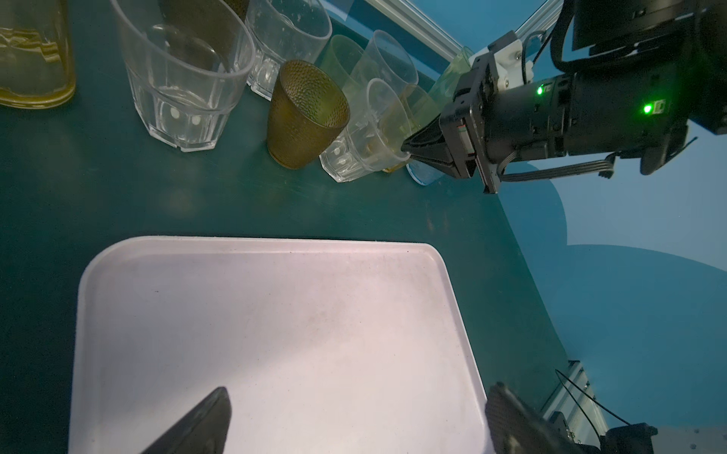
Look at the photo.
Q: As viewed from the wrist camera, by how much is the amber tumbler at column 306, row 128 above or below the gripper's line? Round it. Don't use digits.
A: Up by eight centimetres
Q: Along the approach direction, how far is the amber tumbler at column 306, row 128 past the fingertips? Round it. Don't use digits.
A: Nineteen centimetres
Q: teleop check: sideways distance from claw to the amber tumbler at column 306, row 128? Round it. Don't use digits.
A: Left by four centimetres
